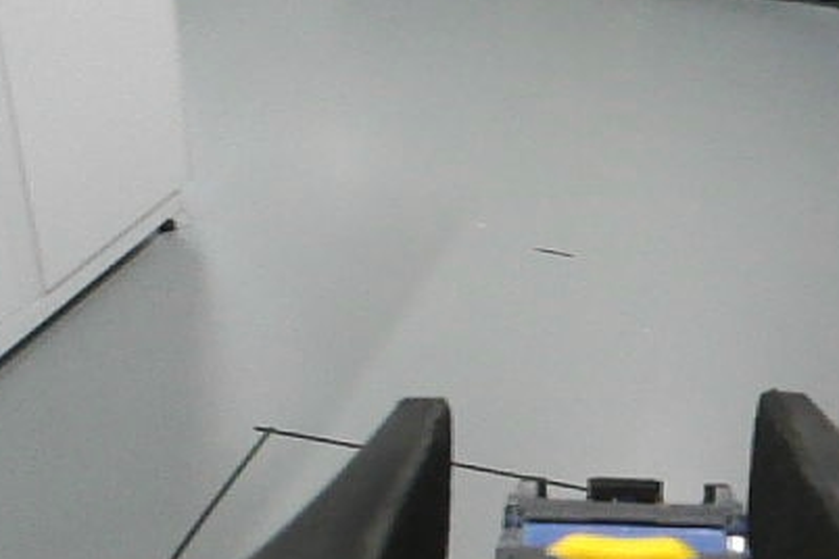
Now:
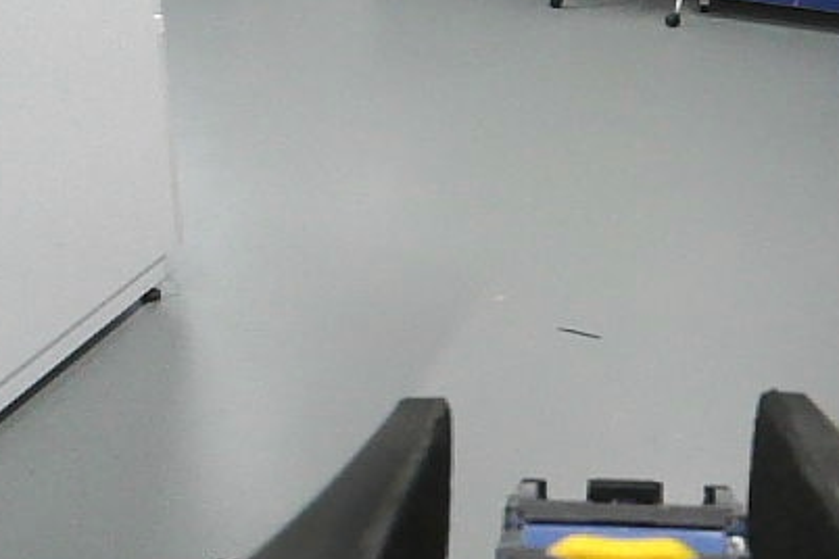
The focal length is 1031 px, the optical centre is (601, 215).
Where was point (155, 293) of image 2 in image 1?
[170, 223]
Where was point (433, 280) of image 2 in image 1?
[418, 213]
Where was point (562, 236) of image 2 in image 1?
[533, 175]
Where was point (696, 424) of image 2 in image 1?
[658, 322]
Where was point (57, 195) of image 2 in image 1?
[90, 128]
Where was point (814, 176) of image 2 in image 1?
[760, 123]
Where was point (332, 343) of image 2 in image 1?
[333, 264]
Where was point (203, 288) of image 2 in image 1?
[211, 222]
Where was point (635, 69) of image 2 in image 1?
[592, 33]
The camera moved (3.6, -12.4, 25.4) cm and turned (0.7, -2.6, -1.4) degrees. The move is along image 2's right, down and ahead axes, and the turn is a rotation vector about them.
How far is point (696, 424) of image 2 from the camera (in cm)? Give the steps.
Match in image 1: (658, 322)
Lens distortion: small
With the camera's turn undone = (658, 322) rotated by (-0.7, 2.6, 1.4) degrees = (702, 337)
Disparity in y = 337 − 424 = -87 px
Pixels from centre = 337 − 215 = 122 px
Depth = (focal length × move down − pixels from centre × move ahead) / disparity = (1031 × (-12.4) − 122 × 25.4) / (-87) = (-12784.4 − 3098.8) / (-87) = -15883.2 / (-87) = 182.6 cm
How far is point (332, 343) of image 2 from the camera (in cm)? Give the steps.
Match in image 1: (333, 264)
Lens distortion: small
With the camera's turn undone = (333, 264) rotated by (-0.7, 2.6, 1.4) degrees = (381, 270)
Disparity in y = 270 − 343 = -73 px
Pixels from centre = 270 − 215 = 55 px
Depth = (focal length × move down − pixels from centre × move ahead) / disparity = (1031 × (-12.4) − 55 × 25.4) / (-73) = (-12784.4 − 1397) / (-73) = -14181.4 / (-73) = 194.3 cm
